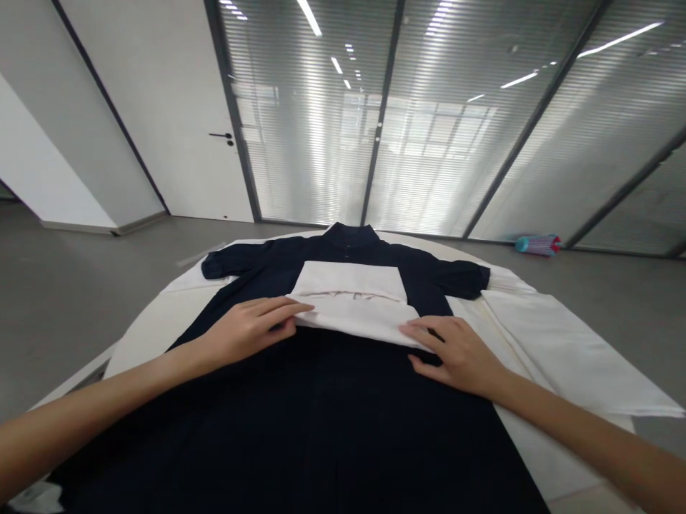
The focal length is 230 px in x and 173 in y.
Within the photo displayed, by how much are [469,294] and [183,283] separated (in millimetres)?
610

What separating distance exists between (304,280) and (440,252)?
1.282 feet

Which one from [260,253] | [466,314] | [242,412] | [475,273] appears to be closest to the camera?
[242,412]

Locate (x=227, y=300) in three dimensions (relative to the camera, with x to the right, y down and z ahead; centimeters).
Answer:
(-21.0, 10.7, 42.3)

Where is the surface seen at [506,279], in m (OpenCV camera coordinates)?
(0.401, 0.072, 0.536)

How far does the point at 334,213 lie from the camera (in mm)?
5500

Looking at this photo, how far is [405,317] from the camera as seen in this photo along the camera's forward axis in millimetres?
351

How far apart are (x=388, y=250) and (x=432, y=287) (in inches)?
7.60

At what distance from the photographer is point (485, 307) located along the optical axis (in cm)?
44.2

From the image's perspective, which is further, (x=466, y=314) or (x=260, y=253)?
(x=260, y=253)

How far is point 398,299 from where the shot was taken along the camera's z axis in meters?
0.434

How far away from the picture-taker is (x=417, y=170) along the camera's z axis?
6.469 metres

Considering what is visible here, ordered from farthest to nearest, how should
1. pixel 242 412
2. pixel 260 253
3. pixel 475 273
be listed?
pixel 260 253 → pixel 475 273 → pixel 242 412

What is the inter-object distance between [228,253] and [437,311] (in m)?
0.525

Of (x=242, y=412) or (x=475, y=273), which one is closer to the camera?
(x=242, y=412)

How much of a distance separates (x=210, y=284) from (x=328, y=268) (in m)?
0.245

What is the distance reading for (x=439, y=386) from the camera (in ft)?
1.032

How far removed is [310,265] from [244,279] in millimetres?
145

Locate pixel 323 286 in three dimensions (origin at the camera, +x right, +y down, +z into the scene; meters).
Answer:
(-0.038, 0.080, 0.460)

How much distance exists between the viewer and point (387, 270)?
521mm

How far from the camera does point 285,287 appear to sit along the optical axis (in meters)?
0.463

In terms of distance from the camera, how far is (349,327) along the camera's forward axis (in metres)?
0.294
